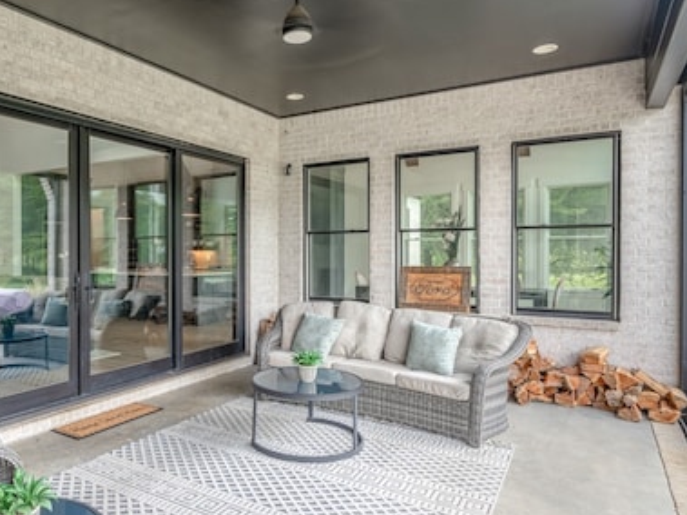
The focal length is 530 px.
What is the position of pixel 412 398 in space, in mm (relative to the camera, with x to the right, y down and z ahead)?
(547, 1187, 4615)

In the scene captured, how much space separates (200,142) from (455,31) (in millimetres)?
2947

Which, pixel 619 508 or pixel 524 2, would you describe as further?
pixel 524 2

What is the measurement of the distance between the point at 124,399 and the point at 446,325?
3.16 meters

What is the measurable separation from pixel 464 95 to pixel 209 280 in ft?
12.4

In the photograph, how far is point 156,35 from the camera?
4579mm

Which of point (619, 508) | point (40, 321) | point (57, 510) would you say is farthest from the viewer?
point (40, 321)

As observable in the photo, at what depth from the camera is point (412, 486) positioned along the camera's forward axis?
3519 millimetres

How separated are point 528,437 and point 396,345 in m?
1.30

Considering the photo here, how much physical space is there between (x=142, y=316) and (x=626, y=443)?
454 centimetres

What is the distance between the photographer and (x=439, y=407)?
4.50 meters

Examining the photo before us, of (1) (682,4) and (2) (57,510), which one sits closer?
(2) (57,510)

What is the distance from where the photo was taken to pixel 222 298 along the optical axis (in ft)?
21.8

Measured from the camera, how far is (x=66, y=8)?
3.92 metres

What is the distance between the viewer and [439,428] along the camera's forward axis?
14.8 feet

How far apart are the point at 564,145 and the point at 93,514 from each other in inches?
233

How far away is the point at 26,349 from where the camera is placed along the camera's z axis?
4166 mm

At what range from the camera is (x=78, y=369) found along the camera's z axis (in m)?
4.47

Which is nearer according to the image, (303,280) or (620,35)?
(620,35)

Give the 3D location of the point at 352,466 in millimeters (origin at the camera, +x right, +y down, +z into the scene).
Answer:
(42, 1468, 3758)

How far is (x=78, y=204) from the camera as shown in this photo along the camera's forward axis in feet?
14.7

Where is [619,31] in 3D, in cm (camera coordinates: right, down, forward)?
(238, -200, 517)

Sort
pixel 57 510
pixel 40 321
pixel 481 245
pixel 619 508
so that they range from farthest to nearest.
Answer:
pixel 481 245 > pixel 40 321 > pixel 619 508 > pixel 57 510
